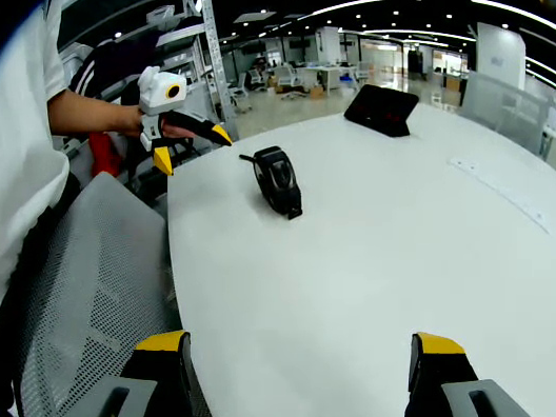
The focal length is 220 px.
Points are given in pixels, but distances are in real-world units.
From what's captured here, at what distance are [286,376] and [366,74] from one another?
5.765 meters

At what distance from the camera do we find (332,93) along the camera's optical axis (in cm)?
396.1

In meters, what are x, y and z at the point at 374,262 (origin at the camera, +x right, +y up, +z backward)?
(0.111, -0.063, -0.236)

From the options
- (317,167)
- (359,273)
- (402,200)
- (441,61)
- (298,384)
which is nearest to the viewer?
(298,384)

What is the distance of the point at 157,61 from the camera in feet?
3.635

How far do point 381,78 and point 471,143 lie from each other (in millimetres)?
5150

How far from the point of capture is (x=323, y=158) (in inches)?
17.73

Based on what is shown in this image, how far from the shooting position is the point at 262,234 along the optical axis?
30.6 centimetres

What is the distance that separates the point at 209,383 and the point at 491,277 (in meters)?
0.345

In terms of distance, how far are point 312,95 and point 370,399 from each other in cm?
446.3

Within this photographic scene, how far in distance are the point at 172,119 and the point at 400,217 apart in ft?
1.358

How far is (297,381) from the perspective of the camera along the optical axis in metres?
0.152

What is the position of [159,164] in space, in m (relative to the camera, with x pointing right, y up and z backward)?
(-0.173, 0.065, -0.288)

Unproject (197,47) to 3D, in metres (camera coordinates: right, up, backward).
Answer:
(-0.588, 1.113, -1.177)

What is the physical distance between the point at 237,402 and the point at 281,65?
586.2 centimetres

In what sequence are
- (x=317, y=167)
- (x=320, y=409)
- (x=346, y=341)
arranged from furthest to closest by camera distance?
(x=317, y=167) > (x=346, y=341) > (x=320, y=409)

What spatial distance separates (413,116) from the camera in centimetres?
63.1

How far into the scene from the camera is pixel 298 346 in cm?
17.8

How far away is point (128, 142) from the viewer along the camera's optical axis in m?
0.968

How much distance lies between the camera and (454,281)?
0.186 metres

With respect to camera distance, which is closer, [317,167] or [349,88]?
[317,167]

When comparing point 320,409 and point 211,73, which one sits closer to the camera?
point 320,409

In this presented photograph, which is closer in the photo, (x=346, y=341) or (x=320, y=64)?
(x=346, y=341)
